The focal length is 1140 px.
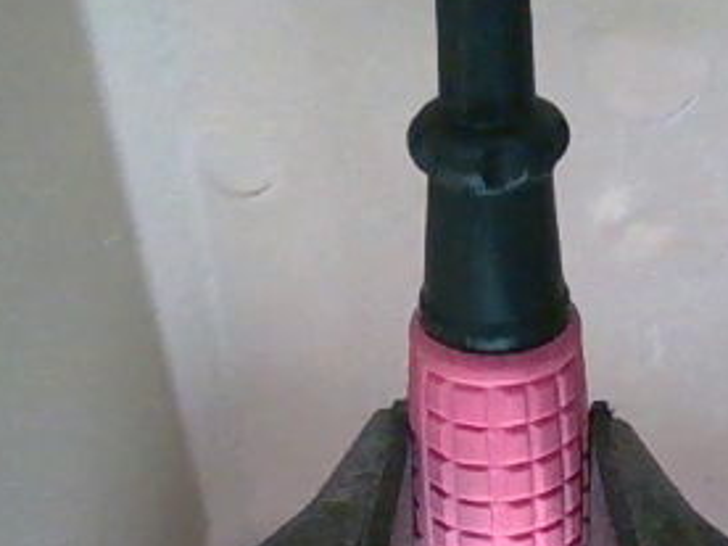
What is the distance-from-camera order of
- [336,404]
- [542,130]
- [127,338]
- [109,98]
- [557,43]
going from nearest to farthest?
[542,130], [557,43], [109,98], [127,338], [336,404]

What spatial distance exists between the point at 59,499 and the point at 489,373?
0.12 m

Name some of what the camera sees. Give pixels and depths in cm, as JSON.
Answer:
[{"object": "screwdriver", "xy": [494, 515], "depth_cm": 12.9}]

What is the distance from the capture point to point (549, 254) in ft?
0.39

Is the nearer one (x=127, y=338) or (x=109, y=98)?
(x=109, y=98)

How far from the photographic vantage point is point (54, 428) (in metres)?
0.21

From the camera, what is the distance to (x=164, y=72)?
0.683ft

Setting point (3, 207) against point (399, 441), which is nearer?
point (399, 441)

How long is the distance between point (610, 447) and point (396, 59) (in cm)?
9.2

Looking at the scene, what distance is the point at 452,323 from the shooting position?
0.397ft

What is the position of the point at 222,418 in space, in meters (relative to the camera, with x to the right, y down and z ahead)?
(-0.030, 0.032, 0.259)

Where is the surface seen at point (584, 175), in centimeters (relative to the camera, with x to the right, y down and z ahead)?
(3.9, -1.7, 19.6)

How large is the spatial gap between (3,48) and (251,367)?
0.09 meters

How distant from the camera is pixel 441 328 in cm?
12.2

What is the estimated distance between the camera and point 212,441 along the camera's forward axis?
26.3cm

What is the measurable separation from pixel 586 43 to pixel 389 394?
9.4cm

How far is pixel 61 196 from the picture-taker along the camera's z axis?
20.2 centimetres

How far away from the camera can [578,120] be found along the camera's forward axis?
7.48 inches
